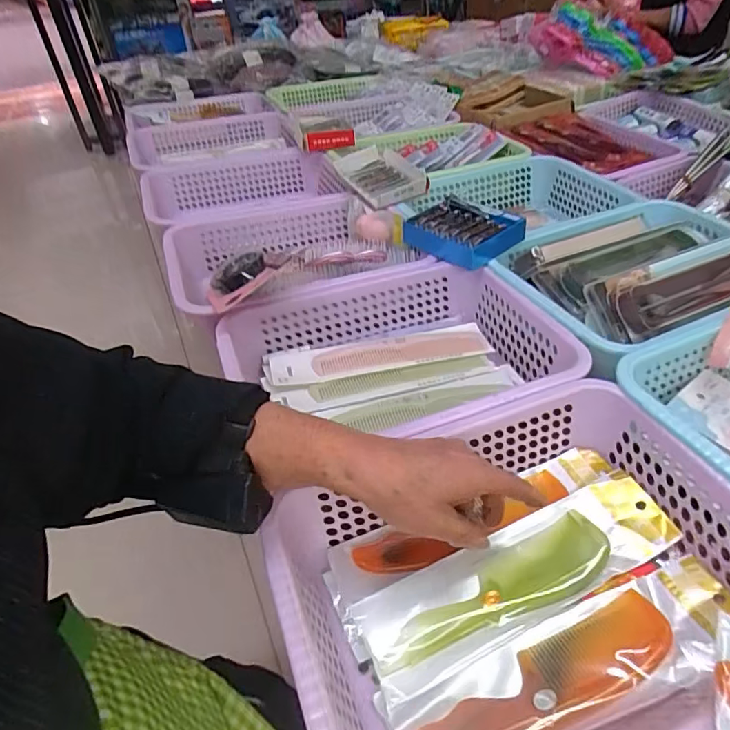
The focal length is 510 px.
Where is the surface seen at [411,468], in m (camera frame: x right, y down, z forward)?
(0.030, 0.066, 0.330)

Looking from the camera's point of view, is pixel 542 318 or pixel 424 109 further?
pixel 424 109

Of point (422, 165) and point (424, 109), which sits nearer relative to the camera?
point (422, 165)

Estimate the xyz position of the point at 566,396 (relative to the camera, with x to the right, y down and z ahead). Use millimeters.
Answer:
(183, 28, 463)

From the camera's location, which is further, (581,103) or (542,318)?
(581,103)

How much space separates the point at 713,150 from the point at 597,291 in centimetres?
54.0

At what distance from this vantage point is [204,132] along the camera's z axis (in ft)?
3.864

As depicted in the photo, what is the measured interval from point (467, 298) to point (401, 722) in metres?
0.467

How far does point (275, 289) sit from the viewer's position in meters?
0.618

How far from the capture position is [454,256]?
2.153 ft

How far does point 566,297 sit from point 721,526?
0.298 metres

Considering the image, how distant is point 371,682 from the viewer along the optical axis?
37.0 cm

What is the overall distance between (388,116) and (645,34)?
2.395 feet

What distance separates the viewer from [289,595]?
336 mm

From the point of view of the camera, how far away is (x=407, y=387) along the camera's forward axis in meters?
0.566

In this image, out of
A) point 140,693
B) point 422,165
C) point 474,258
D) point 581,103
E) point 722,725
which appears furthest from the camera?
point 581,103

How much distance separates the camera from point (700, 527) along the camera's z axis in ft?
1.329

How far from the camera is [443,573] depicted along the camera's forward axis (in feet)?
1.347

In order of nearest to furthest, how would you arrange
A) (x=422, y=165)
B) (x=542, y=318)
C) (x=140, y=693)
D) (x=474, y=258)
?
(x=140, y=693), (x=542, y=318), (x=474, y=258), (x=422, y=165)

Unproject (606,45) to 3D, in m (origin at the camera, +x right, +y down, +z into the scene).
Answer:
(0.628, -0.829, 1.304)

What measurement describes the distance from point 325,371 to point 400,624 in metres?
0.282

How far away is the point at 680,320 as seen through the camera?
0.531 metres

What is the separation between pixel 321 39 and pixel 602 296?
161.0cm
